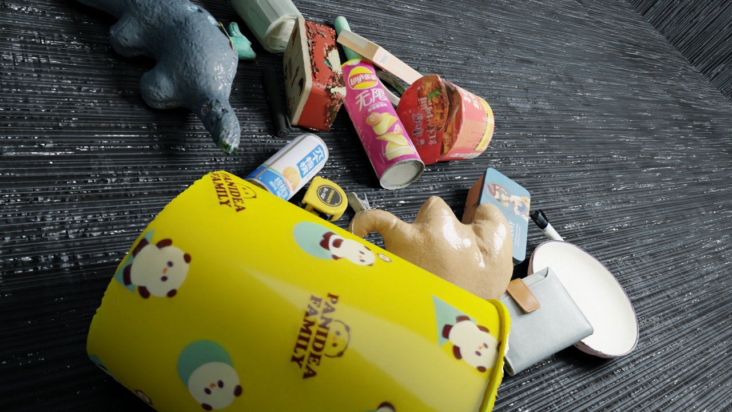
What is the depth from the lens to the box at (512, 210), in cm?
78.5
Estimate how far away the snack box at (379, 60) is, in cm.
88.8
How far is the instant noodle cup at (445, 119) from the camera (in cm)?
83.8
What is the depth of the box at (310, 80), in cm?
78.6
